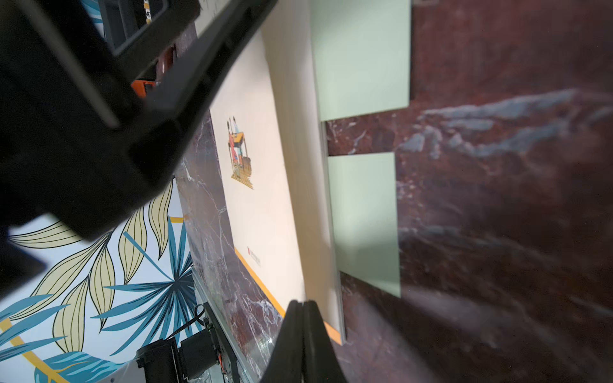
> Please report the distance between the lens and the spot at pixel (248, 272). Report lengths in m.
0.225 m
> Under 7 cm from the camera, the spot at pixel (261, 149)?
no
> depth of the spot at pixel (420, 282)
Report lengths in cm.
7.4 cm
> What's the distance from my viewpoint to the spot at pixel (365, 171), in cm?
8.4 cm
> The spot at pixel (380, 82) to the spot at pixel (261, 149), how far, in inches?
2.8 in
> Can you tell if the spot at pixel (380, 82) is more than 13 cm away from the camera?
no
